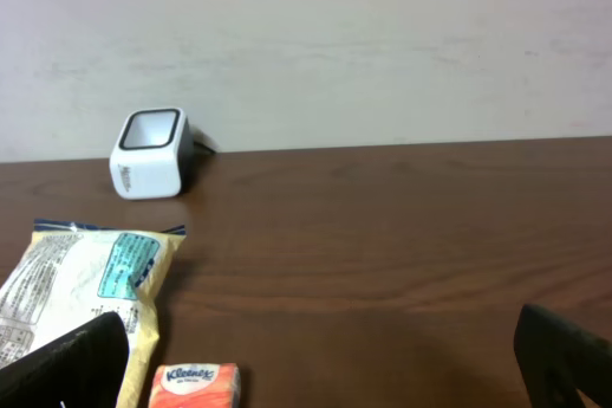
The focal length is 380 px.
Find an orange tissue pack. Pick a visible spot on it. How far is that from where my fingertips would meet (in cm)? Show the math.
Where the fingertips would meet: at (312, 346), depth ~ 9.5 cm
Orange tissue pack: at (194, 388), depth ~ 22.7 cm
Forward = object depth - fingertip depth = 22.7 - 9.5 = 13.2 cm
Right of the fingertips ~ -7.1 cm
Down from the fingertips ~ 7.4 cm
Distance = sqrt(forward**2 + right**2 + down**2) = sqrt(13.2**2 + (-7.1)**2 + 7.4**2) = 16.7 cm
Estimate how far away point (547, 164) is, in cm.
51.5
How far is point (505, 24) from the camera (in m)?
0.511
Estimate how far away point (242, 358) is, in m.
0.284
